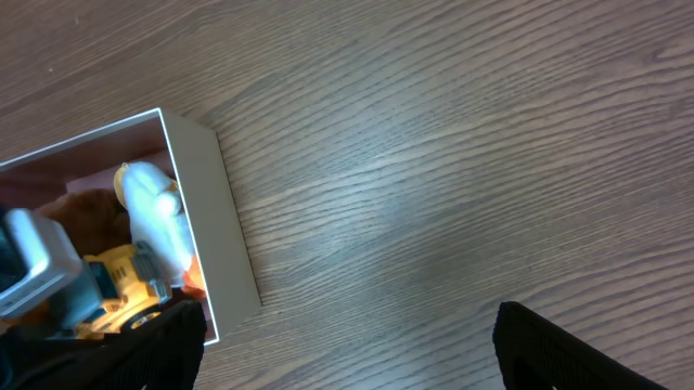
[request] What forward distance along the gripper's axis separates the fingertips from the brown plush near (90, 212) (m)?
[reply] 0.211 metres.
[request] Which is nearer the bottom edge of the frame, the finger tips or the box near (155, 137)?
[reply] The finger tips.
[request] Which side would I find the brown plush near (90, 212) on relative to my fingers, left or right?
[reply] Left.
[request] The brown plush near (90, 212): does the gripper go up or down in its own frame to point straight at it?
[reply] Down.
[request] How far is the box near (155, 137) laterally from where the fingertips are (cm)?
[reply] Left 18.2 centimetres.
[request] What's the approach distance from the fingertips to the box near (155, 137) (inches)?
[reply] 10.0 inches.
